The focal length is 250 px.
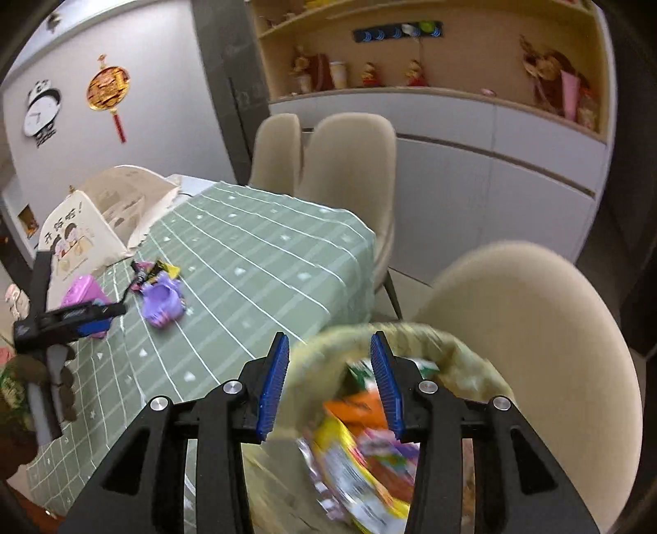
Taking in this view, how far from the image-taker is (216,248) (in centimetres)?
43.1

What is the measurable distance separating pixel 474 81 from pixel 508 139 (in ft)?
1.23

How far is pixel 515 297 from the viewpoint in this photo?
18.7 centimetres

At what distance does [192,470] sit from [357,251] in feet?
1.16

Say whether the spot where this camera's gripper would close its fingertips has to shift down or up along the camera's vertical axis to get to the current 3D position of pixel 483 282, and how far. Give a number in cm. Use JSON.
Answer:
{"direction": "up", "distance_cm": 3.0}

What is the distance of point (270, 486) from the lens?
11.8cm

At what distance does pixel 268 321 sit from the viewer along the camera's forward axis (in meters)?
0.29

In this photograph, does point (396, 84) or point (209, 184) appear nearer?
point (209, 184)

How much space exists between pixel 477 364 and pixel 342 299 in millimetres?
182

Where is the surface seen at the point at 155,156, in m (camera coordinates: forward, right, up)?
(1.522, -1.404, 0.971)

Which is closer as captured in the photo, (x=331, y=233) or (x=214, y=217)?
(x=331, y=233)

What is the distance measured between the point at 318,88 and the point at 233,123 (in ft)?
2.64

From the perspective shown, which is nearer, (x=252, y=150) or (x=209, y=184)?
(x=209, y=184)

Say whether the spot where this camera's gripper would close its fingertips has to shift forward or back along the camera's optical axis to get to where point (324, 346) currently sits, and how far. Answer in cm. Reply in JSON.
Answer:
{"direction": "forward", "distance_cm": 6.5}

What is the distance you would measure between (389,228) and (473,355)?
62.0 cm

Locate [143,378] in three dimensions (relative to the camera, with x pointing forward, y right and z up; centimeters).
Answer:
(24.6, -24.3, -13.4)

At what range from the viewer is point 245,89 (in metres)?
1.30

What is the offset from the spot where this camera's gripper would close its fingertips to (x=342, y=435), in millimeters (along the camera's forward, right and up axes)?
(35, 9, -83)

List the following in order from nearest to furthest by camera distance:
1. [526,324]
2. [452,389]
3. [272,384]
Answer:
[272,384] < [526,324] < [452,389]

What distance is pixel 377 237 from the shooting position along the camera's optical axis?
2.584 feet

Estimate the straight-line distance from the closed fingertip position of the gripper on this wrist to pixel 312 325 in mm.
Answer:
154

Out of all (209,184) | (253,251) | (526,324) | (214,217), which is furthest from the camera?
(209,184)

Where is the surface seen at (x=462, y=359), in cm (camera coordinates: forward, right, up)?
(20.0, 12.1, -7.5)

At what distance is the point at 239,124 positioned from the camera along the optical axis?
156.6 centimetres

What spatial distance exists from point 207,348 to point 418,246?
3.582 feet

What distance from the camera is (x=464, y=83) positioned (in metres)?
0.72

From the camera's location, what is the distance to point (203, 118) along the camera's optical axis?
5.429ft
